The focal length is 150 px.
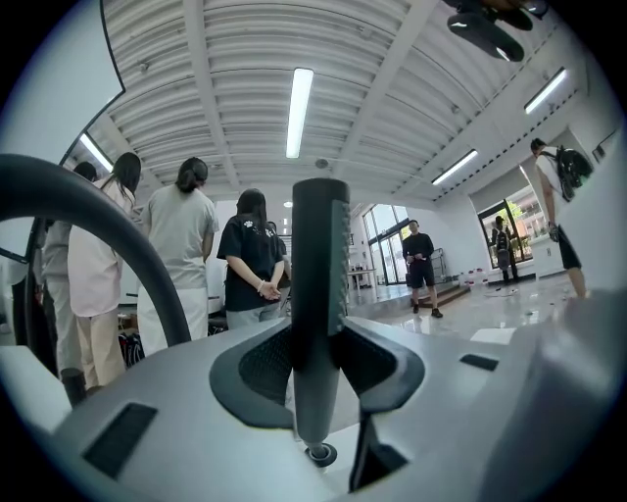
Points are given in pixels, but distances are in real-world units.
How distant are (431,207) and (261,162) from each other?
16.355ft

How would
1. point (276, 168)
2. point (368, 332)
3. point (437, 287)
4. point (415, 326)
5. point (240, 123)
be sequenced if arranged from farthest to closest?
point (437, 287) > point (276, 168) > point (415, 326) > point (240, 123) > point (368, 332)

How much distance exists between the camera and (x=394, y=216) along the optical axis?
4962mm

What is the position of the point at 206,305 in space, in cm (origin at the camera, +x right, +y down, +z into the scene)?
(-55.7, 28.9, 63.8)

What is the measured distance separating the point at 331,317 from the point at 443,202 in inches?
220.44

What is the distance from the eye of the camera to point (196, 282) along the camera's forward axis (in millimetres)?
593

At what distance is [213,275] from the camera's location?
2323 mm

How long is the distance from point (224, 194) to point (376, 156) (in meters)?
3.006

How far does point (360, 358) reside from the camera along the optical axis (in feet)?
0.229

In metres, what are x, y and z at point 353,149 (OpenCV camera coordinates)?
(0.620, -1.596, 2.057)

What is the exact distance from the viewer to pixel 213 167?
2145 millimetres

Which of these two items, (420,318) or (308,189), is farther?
(420,318)

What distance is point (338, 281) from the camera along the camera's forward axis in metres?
0.079

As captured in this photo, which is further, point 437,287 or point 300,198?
point 437,287

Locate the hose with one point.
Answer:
[118,235]

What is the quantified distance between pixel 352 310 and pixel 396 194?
313.3cm

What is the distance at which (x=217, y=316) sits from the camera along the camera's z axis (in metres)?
2.279

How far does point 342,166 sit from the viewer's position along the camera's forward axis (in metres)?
2.457

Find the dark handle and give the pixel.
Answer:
(320,255)
